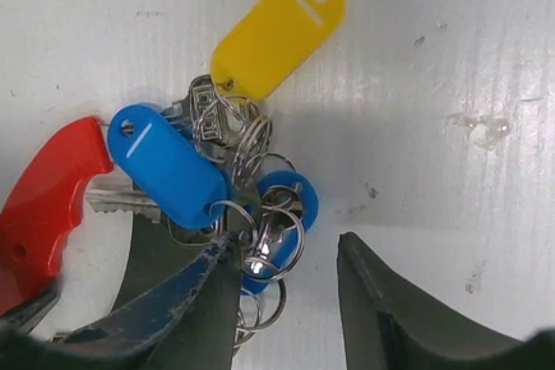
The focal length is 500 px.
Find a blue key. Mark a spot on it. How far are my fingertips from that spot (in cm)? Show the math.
Where the fingertips would meet: at (289, 245), depth: about 14.9 cm
Blue key: at (148, 149), depth: about 15.9 cm
Forward = object depth - fingertip depth = 15.9 - 14.9 = 1.0 cm
Right of the fingertips: about -4.5 cm
Down from the fingertips: about -2.9 cm
Total distance = sqrt(forward^2 + right^2 + down^2) = sqrt(1.0^2 + (-4.5)^2 + (-2.9)^2) = 5.4 cm
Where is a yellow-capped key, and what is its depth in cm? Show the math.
Pixel: (294, 19)
Edge pixels: (252, 7), (304, 59)
Apparent size = sqrt((304 - 252)^2 + (59 - 7)^2) = 74 px
Physical size: about 2.2 cm
Distance = focal length * physical size / apparent size = 500 * 2.2 / 74 = 14.9 cm
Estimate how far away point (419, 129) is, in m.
0.149
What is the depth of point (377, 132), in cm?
15.2
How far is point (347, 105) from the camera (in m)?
0.152
